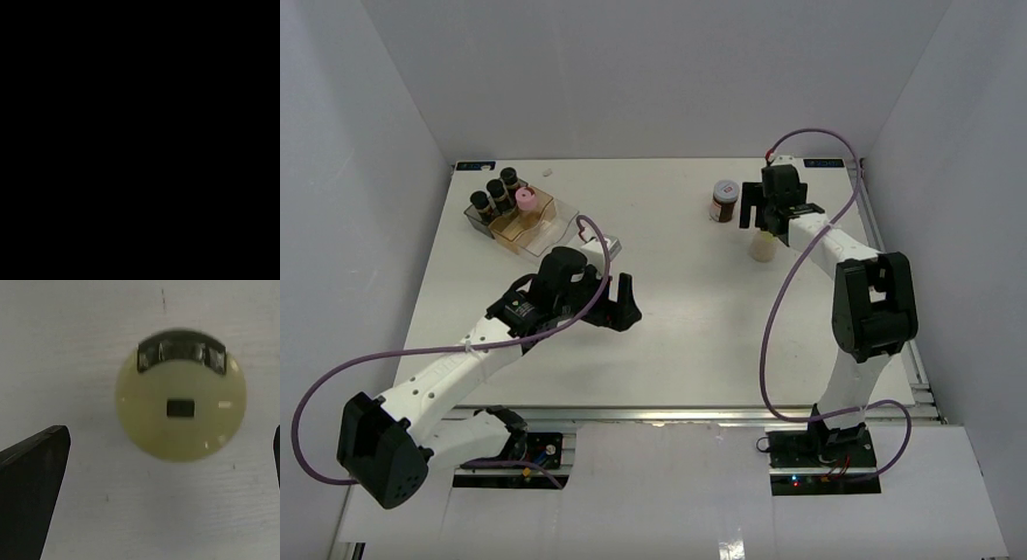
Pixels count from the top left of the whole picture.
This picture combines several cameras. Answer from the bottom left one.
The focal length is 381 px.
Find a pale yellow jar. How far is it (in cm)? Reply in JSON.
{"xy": [181, 409], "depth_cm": 13.1}
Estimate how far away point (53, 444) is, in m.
0.137
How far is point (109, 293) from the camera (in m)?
0.233
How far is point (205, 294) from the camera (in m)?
0.237
